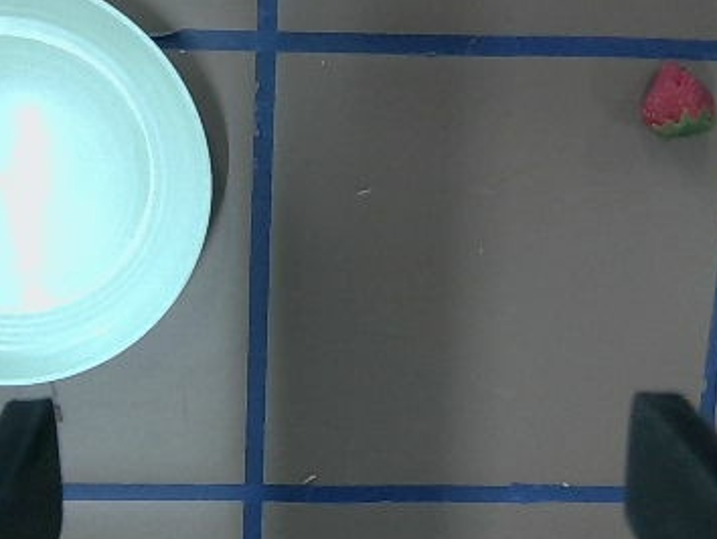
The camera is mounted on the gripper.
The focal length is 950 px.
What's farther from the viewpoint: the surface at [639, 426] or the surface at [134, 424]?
The surface at [134, 424]
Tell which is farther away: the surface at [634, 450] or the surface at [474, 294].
The surface at [474, 294]
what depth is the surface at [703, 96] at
~462mm
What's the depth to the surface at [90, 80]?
~434mm
